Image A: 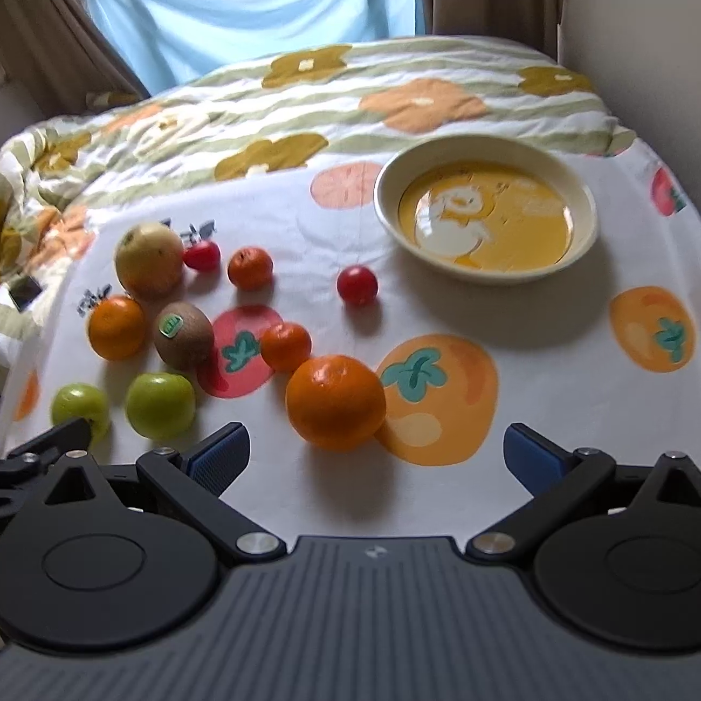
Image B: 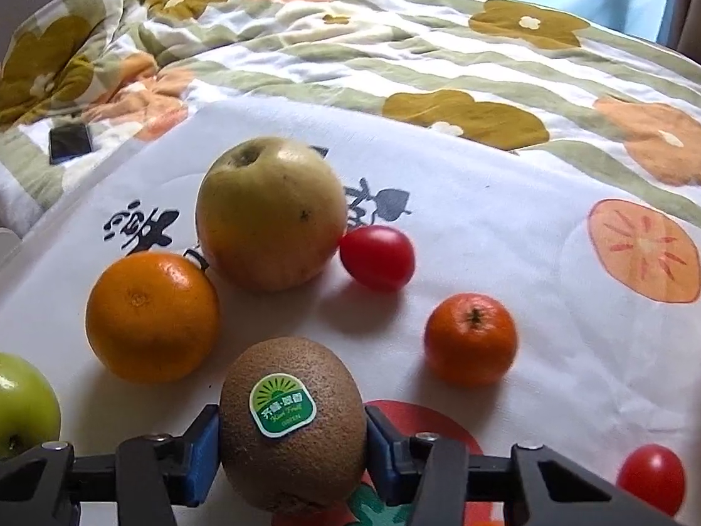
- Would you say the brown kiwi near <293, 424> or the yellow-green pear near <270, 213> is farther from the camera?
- the yellow-green pear
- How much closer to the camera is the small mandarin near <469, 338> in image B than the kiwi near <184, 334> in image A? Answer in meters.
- 0.11 m
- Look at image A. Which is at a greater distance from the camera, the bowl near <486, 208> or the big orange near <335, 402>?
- the bowl
